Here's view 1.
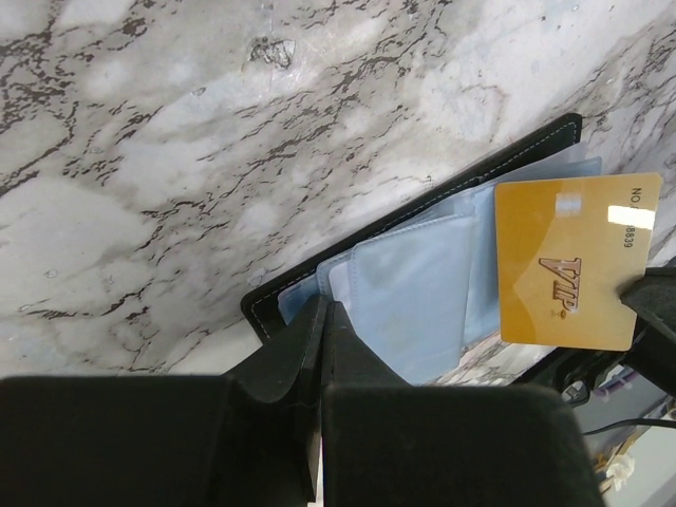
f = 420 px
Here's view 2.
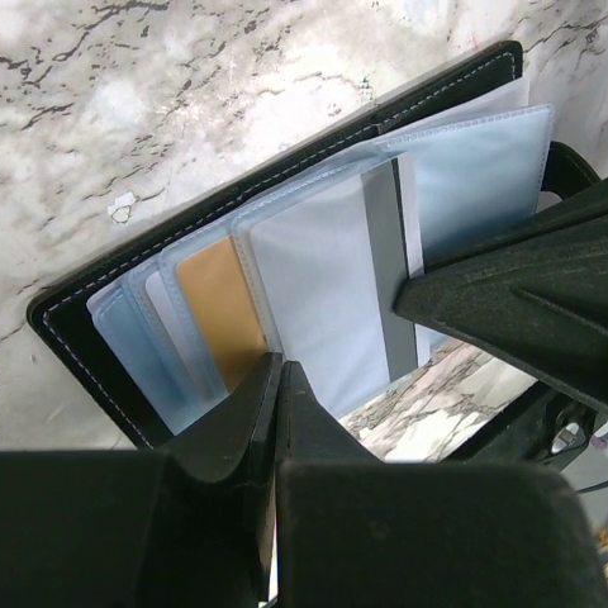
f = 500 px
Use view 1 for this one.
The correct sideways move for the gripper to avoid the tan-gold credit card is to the left.
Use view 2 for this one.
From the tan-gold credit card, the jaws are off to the right as seen in the photo.
